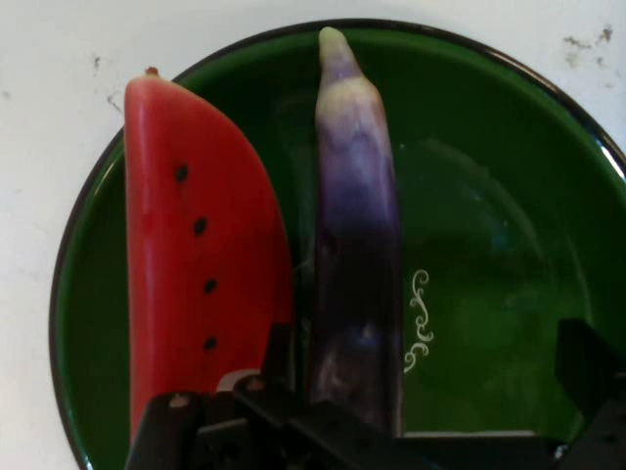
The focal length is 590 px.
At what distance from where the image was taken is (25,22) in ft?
0.88

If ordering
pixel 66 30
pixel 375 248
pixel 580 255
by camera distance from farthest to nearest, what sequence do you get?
1. pixel 66 30
2. pixel 580 255
3. pixel 375 248

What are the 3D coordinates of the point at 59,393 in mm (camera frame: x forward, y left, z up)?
(233, 99, -62)

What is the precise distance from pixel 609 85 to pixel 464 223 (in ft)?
0.24

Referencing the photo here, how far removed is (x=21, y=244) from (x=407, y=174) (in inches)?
6.88

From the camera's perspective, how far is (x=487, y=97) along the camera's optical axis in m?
0.21

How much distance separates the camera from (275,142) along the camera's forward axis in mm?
237

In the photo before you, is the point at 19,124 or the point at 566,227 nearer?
the point at 566,227

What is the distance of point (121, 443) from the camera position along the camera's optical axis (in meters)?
0.24

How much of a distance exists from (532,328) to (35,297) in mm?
212

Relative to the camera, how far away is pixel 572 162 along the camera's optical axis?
0.689 feet

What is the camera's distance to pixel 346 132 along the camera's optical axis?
0.629 feet

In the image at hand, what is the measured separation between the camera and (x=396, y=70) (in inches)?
8.58

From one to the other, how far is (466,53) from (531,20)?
0.125ft

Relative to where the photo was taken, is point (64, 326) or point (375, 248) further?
point (64, 326)

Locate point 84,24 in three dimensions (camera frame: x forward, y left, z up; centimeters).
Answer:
(26.3, 10.1, 9.2)

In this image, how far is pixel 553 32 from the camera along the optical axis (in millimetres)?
225

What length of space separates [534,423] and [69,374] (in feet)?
0.59

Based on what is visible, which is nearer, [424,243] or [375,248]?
[375,248]

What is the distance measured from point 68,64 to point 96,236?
0.09 meters

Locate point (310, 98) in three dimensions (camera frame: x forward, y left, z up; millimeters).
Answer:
(229, 1, 53)

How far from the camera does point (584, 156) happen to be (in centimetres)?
20.7

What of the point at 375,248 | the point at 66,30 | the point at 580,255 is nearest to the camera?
the point at 375,248
